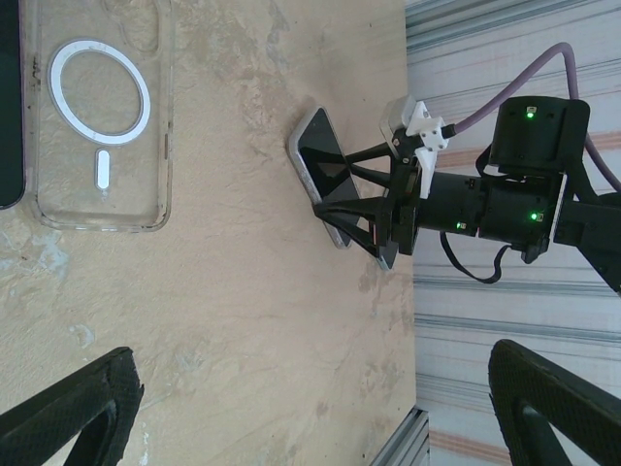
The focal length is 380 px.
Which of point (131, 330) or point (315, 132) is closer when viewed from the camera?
point (131, 330)

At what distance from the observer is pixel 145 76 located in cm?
23.0

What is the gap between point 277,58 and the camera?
1.123 feet

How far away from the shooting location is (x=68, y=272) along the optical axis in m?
0.191

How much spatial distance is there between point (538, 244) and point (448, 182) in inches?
3.67

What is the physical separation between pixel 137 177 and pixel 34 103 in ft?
0.201

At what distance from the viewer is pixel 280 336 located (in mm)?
339

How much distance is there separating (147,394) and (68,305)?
7.5cm

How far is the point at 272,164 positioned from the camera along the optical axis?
1.093 feet

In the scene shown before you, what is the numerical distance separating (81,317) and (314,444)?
0.283 m

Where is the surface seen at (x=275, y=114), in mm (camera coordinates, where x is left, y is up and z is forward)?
(28, 104, 339)

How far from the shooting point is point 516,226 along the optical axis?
33.0 cm

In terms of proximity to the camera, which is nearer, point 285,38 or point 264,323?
point 264,323

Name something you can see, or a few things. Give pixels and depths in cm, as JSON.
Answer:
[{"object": "phone", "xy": [317, 150], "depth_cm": 37.7}]

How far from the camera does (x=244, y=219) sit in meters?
0.301

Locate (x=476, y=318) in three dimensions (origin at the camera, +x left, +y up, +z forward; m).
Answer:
(-0.304, -0.158, 0.672)

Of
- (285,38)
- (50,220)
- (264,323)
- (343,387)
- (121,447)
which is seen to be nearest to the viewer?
(121,447)

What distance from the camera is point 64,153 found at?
0.624ft
